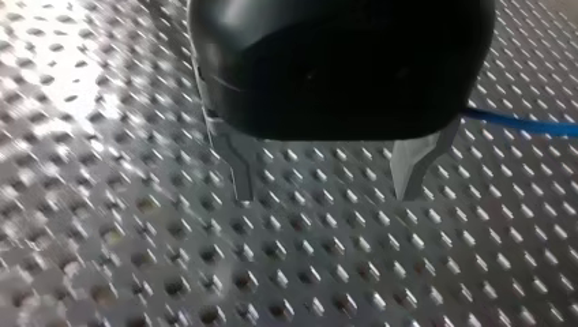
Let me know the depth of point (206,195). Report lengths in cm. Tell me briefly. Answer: The range from the camera to point (206,195) is 20.2 cm.
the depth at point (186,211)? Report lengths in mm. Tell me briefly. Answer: The distance from the camera to point (186,211) is 195 mm.
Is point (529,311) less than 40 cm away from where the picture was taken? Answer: Yep
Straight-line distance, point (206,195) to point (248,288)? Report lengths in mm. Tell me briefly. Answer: The estimated distance from point (248,288) to point (206,195) is 51 mm.
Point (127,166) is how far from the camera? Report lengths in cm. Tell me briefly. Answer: From the lens, point (127,166) is about 20.5 cm away.
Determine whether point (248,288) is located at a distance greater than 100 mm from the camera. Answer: Yep
